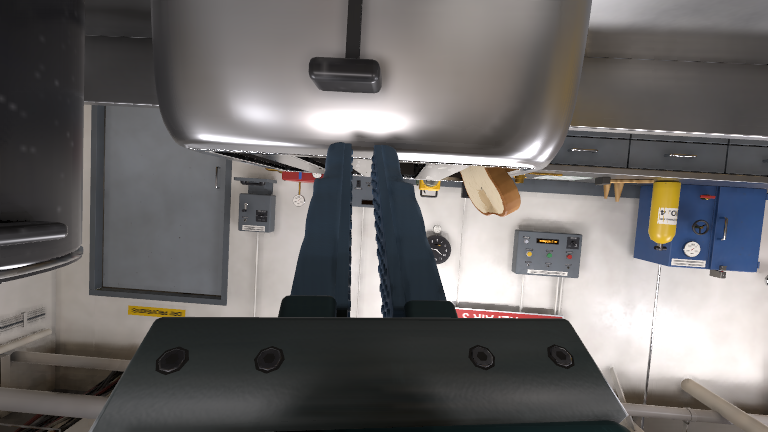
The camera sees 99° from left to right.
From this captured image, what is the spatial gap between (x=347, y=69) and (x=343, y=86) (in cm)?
1.1

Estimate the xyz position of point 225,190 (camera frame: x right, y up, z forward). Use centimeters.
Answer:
(-130.0, 20.9, 270.6)

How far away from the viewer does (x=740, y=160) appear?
189.4 cm

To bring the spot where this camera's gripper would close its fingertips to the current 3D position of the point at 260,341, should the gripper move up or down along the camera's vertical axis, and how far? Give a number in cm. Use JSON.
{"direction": "down", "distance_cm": 5.0}

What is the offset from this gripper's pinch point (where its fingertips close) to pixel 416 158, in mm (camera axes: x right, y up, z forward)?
(31, 8, 41)

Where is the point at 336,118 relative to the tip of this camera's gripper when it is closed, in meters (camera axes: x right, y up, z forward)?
(-0.015, 0.026, 0.019)

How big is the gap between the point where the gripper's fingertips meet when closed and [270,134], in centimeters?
6.3

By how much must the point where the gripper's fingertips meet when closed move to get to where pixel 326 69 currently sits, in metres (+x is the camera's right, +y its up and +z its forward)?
(-0.015, 0.039, -0.014)

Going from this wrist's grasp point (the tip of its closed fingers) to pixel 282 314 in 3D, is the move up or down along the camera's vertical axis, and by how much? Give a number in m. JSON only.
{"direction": "down", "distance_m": 0.050}

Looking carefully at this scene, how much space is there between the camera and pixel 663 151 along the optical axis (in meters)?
1.911

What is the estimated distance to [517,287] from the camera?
2.645 m

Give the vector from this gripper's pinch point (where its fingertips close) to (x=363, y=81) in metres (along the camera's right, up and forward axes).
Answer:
(0.002, 0.034, -0.012)

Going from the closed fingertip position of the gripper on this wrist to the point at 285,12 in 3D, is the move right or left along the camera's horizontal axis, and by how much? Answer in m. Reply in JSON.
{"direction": "left", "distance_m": 0.042}

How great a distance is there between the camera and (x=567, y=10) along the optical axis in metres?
0.181

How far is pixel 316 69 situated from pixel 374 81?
2.7cm

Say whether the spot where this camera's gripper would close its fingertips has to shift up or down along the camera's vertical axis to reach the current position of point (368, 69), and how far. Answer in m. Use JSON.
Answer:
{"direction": "up", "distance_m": 0.039}

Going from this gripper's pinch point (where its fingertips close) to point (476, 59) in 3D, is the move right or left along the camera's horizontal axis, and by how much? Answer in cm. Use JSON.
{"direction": "right", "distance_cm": 6.0}

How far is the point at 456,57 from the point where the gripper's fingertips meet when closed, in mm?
76

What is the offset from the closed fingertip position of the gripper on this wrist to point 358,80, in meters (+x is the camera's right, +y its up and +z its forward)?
(-0.001, 0.035, -0.012)
